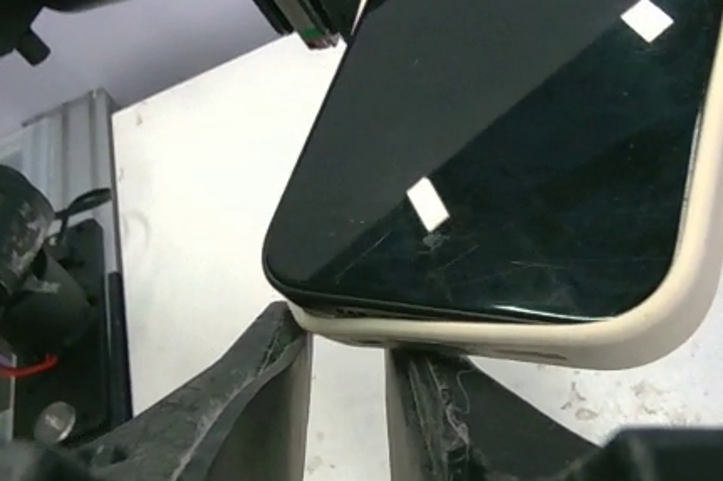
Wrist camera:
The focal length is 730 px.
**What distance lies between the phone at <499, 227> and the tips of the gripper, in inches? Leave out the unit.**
2.2

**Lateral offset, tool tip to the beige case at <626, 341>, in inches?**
right by 1.4

